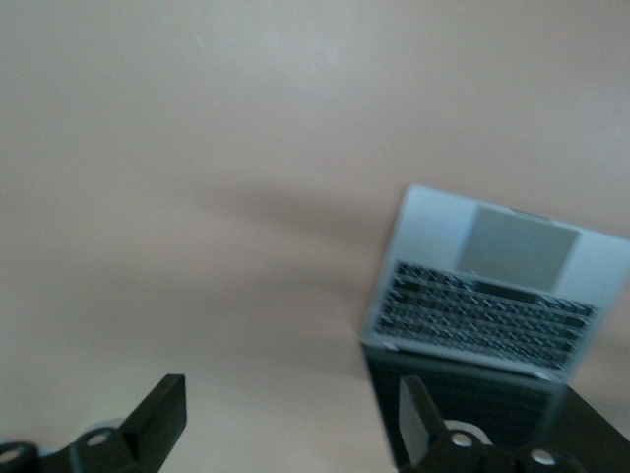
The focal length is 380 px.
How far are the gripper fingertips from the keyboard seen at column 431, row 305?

From the fingertips, the distance to the keyboard seen at column 431, row 305 comes to 34.5 cm.

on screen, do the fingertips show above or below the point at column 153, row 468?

In the picture, the fingertips are above the point at column 153, row 468.

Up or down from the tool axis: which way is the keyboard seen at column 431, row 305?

In gripper coordinates, pointing straight at the keyboard seen at column 431, row 305 requires the gripper to move down.

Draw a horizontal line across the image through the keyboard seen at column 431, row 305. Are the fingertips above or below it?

In the image, the fingertips are below the keyboard seen at column 431, row 305.

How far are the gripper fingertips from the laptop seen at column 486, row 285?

From the fingertips, the distance to the laptop seen at column 486, row 285 comes to 37.3 cm.

